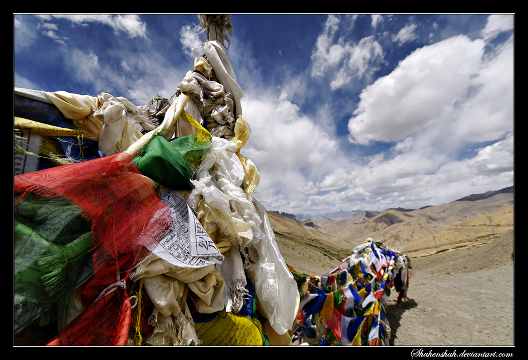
From the camera, how far is the tangled cloth bundle near (352,298)?
3.91 m
